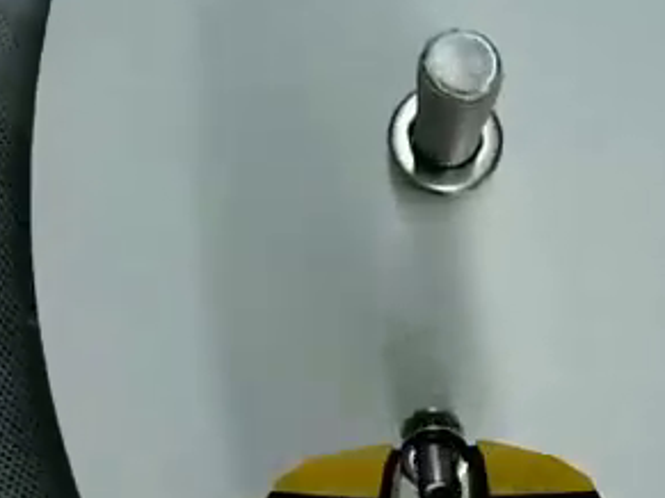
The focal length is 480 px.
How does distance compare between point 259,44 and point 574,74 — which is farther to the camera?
point 259,44

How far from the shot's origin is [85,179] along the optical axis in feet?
0.61

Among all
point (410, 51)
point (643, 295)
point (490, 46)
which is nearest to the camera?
point (490, 46)

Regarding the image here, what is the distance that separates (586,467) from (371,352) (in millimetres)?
90

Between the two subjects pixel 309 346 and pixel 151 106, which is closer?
pixel 309 346

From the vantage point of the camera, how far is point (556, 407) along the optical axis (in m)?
0.15

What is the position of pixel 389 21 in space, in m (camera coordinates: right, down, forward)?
(0.020, -0.089, 0.174)

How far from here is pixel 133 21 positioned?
194 mm

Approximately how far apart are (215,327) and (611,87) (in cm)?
17.5

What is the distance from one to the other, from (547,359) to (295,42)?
152 millimetres

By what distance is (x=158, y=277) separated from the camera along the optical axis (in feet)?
0.58

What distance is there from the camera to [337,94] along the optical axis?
0.17m

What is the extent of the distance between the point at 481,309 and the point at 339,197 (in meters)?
0.06

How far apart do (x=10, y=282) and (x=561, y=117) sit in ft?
0.84

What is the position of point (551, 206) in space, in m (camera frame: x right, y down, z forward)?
(0.077, -0.015, 0.157)

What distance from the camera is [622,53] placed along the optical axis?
159 mm

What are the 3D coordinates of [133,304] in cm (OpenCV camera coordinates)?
(-7.8, 2.2, 17.7)

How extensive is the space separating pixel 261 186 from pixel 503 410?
11.6 centimetres

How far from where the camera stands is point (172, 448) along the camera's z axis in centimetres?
16.8

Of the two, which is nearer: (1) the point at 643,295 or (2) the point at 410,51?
(1) the point at 643,295

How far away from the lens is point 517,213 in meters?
0.16

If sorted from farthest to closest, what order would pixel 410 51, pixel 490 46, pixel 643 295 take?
1. pixel 410 51
2. pixel 643 295
3. pixel 490 46

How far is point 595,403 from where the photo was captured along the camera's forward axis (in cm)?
14.7
